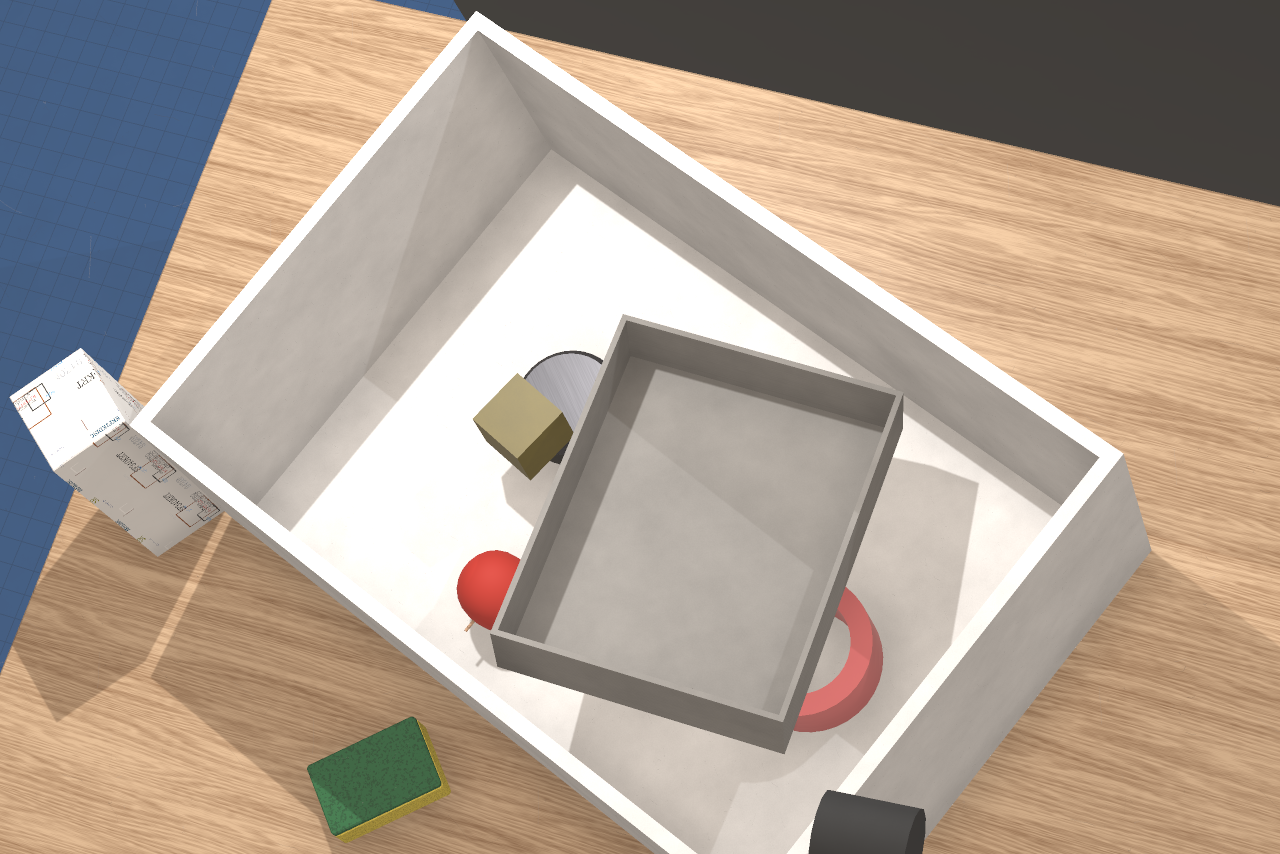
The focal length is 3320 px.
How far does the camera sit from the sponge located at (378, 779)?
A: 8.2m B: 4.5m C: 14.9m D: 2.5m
D
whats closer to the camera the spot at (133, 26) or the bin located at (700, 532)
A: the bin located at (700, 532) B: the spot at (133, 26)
A
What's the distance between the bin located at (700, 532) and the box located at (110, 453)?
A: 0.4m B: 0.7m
A
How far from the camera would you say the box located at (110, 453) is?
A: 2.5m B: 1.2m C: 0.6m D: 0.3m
A
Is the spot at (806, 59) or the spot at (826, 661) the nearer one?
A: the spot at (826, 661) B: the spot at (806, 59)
A
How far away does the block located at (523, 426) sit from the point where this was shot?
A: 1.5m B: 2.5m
B
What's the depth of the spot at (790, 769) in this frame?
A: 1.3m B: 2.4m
B
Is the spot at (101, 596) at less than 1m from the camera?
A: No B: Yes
A
